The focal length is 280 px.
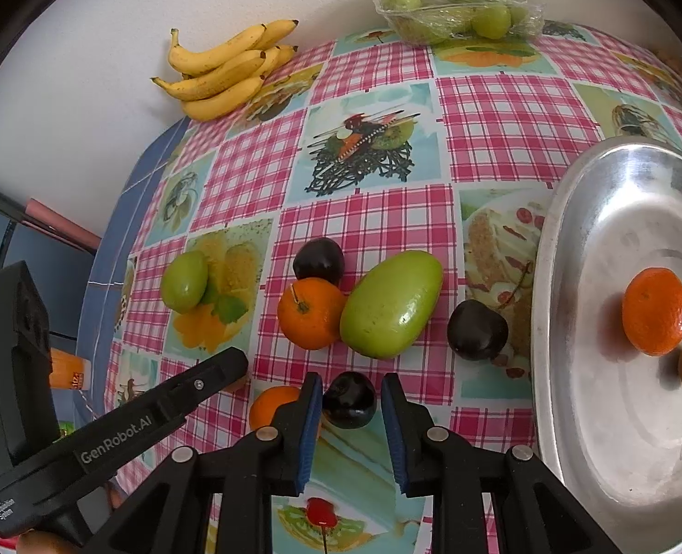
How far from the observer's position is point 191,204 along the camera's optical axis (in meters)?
0.281

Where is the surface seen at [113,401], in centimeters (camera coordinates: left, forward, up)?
(29.2, 24.6, -14.7)

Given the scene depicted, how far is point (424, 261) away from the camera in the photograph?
11.8 centimetres

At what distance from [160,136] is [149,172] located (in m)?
0.156

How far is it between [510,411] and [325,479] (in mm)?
102

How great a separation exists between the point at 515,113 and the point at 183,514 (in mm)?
259

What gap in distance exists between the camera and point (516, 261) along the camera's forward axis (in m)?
0.123

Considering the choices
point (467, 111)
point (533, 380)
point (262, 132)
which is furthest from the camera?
point (262, 132)

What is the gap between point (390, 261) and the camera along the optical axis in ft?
0.398

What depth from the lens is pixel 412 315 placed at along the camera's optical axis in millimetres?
111

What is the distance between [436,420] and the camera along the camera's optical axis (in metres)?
0.114

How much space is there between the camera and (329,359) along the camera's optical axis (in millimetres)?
149

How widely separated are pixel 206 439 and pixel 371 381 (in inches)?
5.31

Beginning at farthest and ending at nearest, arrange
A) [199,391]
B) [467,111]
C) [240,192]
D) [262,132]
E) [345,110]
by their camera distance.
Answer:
1. [262,132]
2. [240,192]
3. [345,110]
4. [467,111]
5. [199,391]

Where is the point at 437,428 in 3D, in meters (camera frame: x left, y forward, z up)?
(-0.029, 0.073, -0.045)

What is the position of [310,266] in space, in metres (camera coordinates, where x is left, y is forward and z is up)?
(0.016, 0.149, 0.006)

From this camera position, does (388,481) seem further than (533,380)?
Yes

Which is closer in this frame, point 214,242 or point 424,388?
point 424,388

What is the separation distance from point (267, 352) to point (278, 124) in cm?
22.2

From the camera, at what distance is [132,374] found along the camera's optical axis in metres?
0.238

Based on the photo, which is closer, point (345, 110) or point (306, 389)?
point (306, 389)

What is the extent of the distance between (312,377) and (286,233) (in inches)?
4.55

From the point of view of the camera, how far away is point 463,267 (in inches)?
5.31
